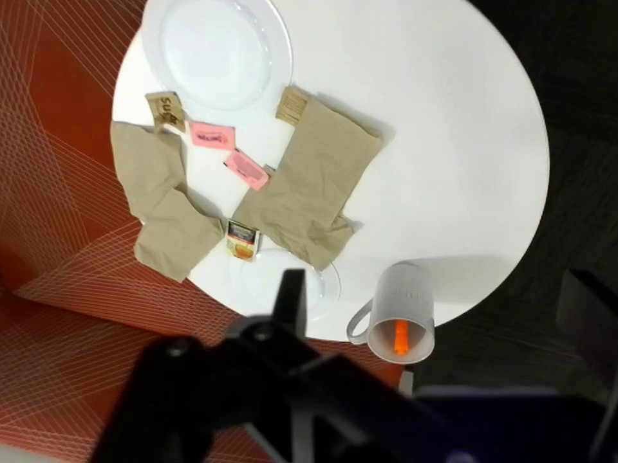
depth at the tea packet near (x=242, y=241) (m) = 0.730
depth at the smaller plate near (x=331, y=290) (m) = 0.755
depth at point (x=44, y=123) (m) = 1.014
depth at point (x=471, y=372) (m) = 1.901
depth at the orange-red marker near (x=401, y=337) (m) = 0.654
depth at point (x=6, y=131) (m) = 1.045
